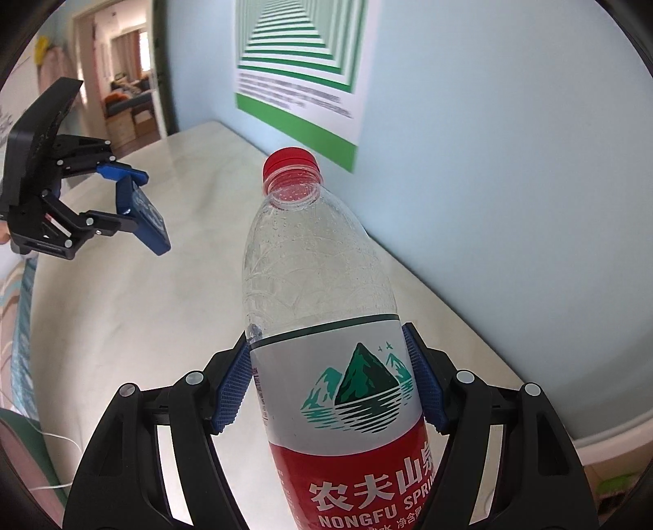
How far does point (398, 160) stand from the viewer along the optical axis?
1.069 feet

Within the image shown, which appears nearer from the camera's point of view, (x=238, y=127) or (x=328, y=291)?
(x=328, y=291)

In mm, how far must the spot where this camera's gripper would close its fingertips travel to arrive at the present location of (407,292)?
246

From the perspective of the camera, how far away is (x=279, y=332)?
0.087m

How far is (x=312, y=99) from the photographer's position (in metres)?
0.386

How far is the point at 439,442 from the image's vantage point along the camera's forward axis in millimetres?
217

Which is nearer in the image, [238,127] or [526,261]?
[526,261]

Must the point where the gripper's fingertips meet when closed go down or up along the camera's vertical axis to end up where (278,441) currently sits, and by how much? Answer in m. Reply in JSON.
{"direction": "down", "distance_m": 0.029}

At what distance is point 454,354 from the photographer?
29.1 centimetres

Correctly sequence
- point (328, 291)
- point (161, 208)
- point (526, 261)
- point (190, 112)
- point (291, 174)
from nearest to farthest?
1. point (328, 291)
2. point (291, 174)
3. point (526, 261)
4. point (161, 208)
5. point (190, 112)

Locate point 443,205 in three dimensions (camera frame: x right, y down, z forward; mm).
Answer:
(151, -81, 303)

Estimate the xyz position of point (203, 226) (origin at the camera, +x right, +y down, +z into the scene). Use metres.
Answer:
(-0.223, -0.071, 0.396)

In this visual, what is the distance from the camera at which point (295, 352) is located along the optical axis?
81mm

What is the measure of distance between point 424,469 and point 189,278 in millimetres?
361

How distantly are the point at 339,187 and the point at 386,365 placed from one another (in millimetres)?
413

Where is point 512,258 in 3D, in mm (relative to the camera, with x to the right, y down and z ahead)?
(225, -9, 251)

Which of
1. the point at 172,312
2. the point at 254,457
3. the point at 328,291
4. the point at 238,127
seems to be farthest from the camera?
the point at 238,127

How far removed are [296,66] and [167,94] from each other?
1623 mm

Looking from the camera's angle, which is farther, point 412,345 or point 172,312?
point 172,312

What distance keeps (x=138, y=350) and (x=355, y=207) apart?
42.0 centimetres

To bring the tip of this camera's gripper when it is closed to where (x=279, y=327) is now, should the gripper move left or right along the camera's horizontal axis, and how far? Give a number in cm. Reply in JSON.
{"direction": "left", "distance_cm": 1.9}

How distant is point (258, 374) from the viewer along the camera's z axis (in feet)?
0.288

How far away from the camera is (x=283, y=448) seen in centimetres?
7.3

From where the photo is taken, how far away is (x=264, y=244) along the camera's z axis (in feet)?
0.351

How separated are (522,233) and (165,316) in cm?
46.5

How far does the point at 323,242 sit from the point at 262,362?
53 millimetres

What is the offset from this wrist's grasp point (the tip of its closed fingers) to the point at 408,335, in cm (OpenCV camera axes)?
(3.2, -0.7, -2.8)
